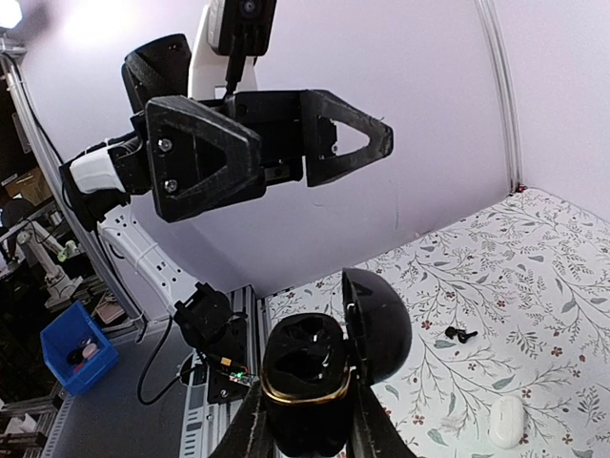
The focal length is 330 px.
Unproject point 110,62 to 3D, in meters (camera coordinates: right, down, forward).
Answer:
(-0.382, -0.320, 0.497)

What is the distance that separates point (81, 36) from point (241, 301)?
662 mm

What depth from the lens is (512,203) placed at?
656 millimetres

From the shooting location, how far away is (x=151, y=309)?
0.718 metres

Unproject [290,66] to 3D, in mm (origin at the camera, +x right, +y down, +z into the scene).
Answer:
(-31, -307, 569)

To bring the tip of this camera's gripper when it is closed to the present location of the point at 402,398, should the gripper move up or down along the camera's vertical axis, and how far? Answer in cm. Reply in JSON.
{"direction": "down", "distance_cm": 17.0}

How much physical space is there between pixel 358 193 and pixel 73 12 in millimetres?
727

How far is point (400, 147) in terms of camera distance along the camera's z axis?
26.35 inches

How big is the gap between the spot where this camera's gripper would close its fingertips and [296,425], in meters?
0.026

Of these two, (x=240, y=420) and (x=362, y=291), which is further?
(x=362, y=291)

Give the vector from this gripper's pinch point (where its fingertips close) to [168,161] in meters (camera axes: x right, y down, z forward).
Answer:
(-0.071, -0.085, 0.059)

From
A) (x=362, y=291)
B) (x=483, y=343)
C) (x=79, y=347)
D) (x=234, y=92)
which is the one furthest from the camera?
(x=79, y=347)

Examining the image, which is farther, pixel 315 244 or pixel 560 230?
pixel 315 244

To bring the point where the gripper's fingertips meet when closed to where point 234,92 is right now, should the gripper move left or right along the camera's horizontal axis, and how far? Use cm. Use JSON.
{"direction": "left", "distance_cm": 4.9}

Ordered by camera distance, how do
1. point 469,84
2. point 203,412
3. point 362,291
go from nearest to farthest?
point 362,291
point 203,412
point 469,84

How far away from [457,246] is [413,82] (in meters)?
0.353

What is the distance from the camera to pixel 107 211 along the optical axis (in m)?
0.454

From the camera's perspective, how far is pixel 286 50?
0.554m

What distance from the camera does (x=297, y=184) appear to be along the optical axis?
0.664m

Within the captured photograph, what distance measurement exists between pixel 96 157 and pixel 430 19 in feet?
2.218

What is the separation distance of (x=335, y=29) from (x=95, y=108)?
19.72 inches

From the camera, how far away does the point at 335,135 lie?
0.211 metres

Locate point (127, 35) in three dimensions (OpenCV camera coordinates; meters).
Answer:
(-0.343, -0.367, 0.483)

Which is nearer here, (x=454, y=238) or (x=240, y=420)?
(x=240, y=420)

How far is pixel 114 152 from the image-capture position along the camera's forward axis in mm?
284

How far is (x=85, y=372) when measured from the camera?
53.9 centimetres

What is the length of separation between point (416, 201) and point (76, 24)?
0.842 metres
